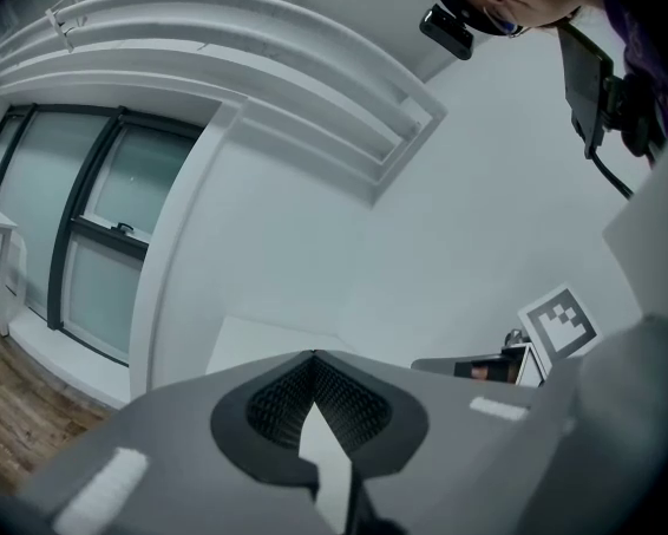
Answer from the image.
Please report the distance between the lens and pixel 390,162. Report lengths in centimetres.
=> 107.9 cm
From where this photo was taken, how far away is pixel 246,348, in centimetres?
=> 49.0 cm
For this image, determine the depth of pixel 339,187. Report lengths in centimetres.
=> 100.4 cm
Please compute the straight-line distance between pixel 329,247 and pixel 441,147. Report lengths in centimetres.
=> 78.0 cm
From this vantage point, how far off is pixel 329,247, in centimetres?
=> 97.8 cm
